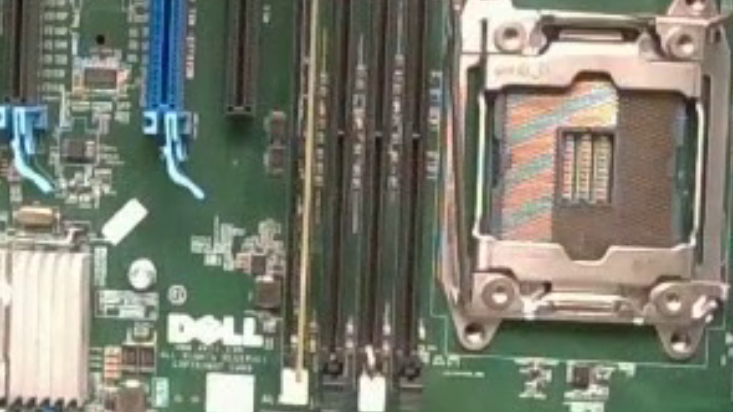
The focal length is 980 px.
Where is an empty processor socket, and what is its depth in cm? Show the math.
Pixel: (585, 150)
Endpoints: (580, 324), (595, 14)
Apparent size = √((595 − 580)² + (324 − 14)²) = 310 px
Real size ≈ 8.4 cm
Distance from the camera = focal length × real size ÷ apparent size = 980 × 8.4 ÷ 310 = 26.6 cm
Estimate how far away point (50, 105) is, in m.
0.277
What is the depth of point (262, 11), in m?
0.273
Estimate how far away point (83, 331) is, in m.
0.268
